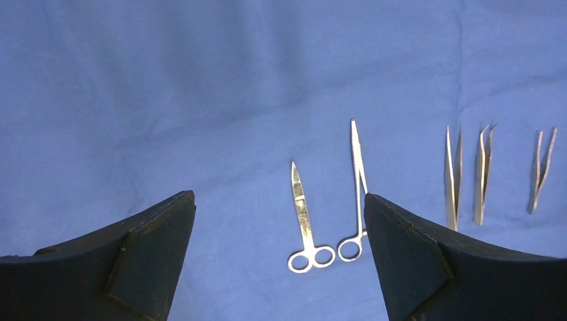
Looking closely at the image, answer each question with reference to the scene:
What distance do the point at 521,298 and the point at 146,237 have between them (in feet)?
0.329

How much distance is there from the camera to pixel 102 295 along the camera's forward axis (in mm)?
73

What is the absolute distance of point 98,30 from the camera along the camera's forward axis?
0.209 m

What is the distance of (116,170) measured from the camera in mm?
252

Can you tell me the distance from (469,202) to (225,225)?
0.261m

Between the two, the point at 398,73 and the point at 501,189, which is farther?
the point at 501,189

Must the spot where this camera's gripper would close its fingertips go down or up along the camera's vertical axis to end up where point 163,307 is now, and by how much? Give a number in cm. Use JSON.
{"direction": "down", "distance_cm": 3.8}

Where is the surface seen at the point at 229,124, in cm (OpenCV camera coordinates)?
(-4.6, -3.3, 24.7)

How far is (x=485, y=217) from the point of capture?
32.2 cm

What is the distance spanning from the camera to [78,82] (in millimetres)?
221

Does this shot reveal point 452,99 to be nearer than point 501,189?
Yes

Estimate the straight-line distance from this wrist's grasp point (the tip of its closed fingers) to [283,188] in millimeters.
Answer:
129

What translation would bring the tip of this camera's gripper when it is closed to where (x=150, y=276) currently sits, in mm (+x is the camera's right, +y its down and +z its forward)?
(-44, 22, -50)

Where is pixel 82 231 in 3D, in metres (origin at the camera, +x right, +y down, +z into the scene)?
(-0.191, 0.065, 0.272)

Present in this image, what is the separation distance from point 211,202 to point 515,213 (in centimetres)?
33.8

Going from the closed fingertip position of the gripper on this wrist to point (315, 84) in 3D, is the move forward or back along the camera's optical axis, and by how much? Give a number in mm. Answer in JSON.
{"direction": "forward", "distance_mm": 93}

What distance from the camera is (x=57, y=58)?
0.213 m

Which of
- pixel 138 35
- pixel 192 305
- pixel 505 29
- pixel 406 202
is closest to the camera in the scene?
pixel 138 35

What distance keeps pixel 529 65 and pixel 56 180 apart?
0.433 m

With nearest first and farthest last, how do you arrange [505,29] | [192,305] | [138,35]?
1. [138,35]
2. [505,29]
3. [192,305]

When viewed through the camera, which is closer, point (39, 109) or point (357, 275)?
point (39, 109)

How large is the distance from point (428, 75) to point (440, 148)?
0.073 m

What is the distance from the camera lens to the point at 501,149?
0.290 m

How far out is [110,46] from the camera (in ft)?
0.702

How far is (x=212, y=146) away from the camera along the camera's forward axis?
253 mm

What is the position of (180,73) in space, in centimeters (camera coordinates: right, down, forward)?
(-8.1, -7.0, 22.7)

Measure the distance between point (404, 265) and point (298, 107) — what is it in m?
0.173
